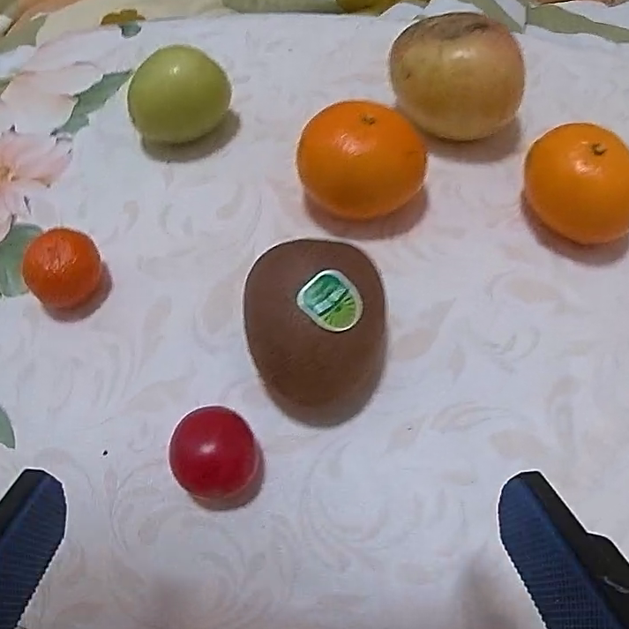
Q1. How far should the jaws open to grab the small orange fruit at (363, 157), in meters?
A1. 0.056

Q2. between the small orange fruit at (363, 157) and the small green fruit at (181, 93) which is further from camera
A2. small green fruit

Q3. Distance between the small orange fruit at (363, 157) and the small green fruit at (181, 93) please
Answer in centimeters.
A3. 10.1

